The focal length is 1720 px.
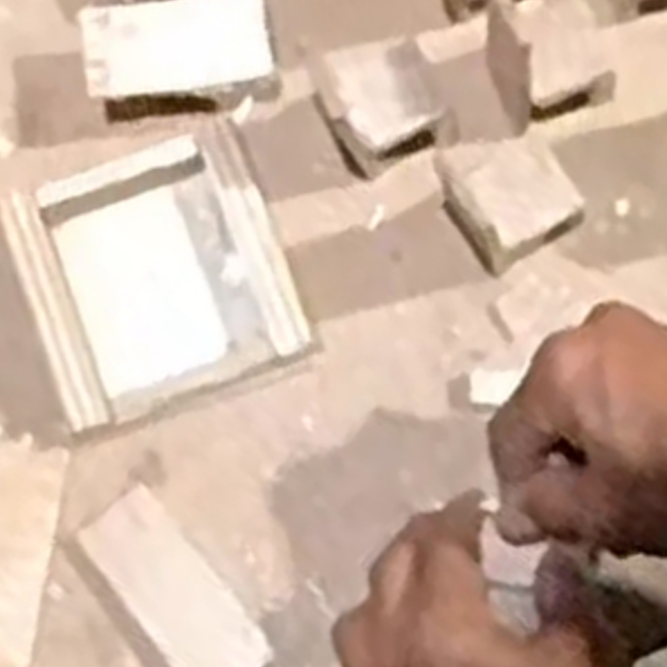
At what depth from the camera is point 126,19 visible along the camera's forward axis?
68.3 cm

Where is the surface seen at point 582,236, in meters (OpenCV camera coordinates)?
(0.099, -0.038, 0.677)

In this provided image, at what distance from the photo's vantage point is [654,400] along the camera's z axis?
53.5 centimetres

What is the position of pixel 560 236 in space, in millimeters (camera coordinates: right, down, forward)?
(89, -38, 673)

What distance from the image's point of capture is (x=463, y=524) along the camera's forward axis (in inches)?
24.01

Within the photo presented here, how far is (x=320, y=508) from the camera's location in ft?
2.171

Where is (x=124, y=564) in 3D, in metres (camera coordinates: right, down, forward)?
(-0.078, 0.086, 0.653)

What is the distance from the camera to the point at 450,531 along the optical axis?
606mm

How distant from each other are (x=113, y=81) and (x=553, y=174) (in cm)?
17.4

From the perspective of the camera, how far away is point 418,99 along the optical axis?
2.200 feet

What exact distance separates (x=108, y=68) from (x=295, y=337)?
13.0 centimetres

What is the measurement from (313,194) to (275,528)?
5.35 inches

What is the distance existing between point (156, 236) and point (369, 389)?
0.355 ft

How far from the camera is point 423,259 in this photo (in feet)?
2.288

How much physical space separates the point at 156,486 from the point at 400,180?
0.512 ft

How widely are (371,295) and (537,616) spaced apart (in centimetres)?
15.1

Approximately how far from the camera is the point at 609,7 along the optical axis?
685 mm

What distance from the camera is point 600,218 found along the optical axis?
0.680m
